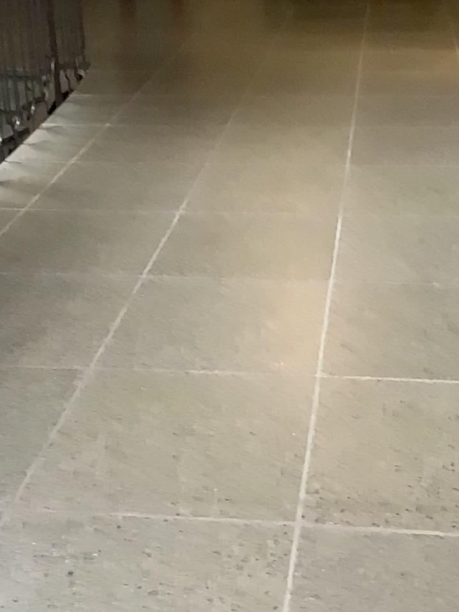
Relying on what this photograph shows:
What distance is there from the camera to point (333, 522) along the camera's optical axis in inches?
94.7

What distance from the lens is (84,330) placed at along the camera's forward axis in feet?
11.0

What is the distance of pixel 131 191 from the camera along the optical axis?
4476 millimetres

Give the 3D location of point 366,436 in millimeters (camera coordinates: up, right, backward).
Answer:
(-341, 363, -2725)

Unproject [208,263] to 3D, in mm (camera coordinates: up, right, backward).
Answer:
(157, -77, -3774)

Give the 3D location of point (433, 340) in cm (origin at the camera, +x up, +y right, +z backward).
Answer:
(-11, 64, -318)

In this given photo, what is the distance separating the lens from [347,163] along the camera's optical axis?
15.5ft

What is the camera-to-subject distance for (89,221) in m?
4.19

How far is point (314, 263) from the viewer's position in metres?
3.74

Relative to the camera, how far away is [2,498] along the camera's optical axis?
2544 mm

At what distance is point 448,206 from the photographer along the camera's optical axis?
4.21 metres

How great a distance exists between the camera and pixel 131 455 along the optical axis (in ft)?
8.85
